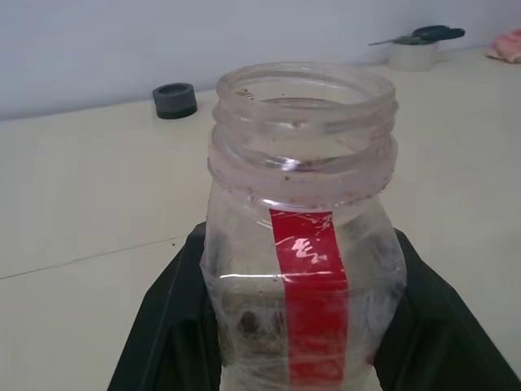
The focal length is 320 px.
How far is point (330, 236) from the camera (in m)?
0.064
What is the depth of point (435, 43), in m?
0.562
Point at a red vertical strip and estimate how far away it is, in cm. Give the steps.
Location: (308, 254)
Opposite edges: (285, 302), (347, 295)
Size in pixels = √((347 - 285)² + (302 - 295)²) = 62 px
Physical size ≈ 1.1 cm
Distance from the camera = focal length · physical size / size in pixels = 320 · 1.1 / 62 = 5.7 cm
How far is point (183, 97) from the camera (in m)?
0.470
